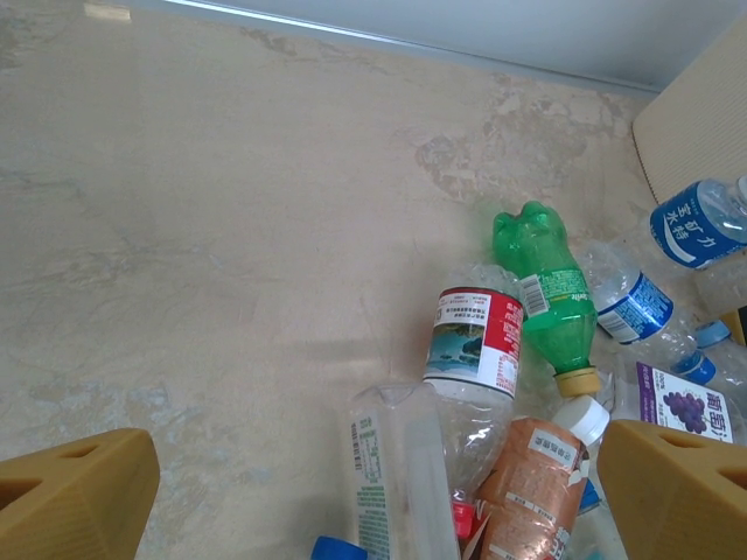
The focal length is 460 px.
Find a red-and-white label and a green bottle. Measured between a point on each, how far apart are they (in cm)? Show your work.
Red-and-white label: pixel (475, 341), depth ~ 29.5 cm
Green bottle: pixel (530, 239), depth ~ 37.1 cm
Difference across the image ~ 9.6 cm
Depth difference = 37.1 - 29.5 = 7.6 cm
Total distance = sqrt(difference across the image**2 + depth difference**2) = sqrt(9.6**2 + 7.6**2) = 12.2 cm
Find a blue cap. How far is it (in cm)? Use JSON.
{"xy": [712, 333], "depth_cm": 42.4}
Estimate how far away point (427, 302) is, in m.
0.373
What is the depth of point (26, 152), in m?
0.313
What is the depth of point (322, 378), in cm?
31.6
